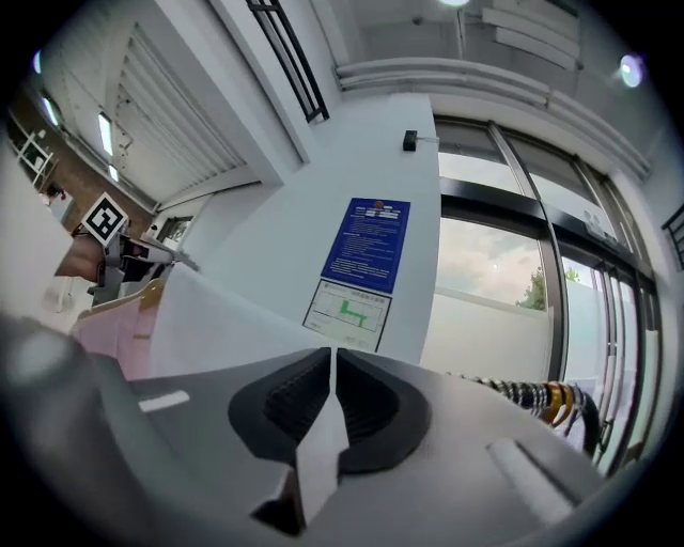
> Tell me how far into the scene pixel (389, 222) sits, measured from the camera.
1. 106 cm
2. 68 cm
3. 44 cm
4. 164 cm
2
> Tell me how far into the scene pixel (431, 190) sits, measured from the camera.
1. 69 cm
2. 34 cm
1
> Tell me how far into the scene pixel (271, 183) sits, measured from the camera.
1. 166 cm
2. 114 cm
2
> Tell me how far into the scene pixel (437, 256) sits, measured from the camera.
1. 80 cm
2. 57 cm
2
